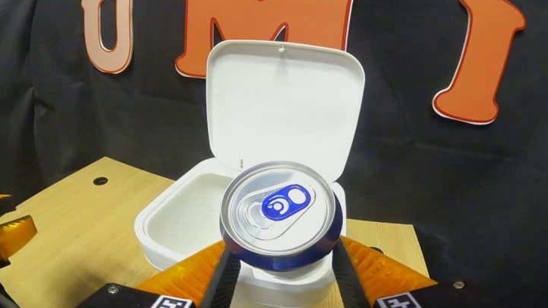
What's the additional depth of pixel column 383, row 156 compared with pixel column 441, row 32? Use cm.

Pixel column 383, row 156 sits 17.5 cm further back.

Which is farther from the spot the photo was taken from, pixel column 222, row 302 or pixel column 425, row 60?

Pixel column 425, row 60 is more distant.

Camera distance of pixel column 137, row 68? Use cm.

45.5 cm, roughly.

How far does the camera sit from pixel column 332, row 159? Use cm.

I'd estimate 28.5 cm.

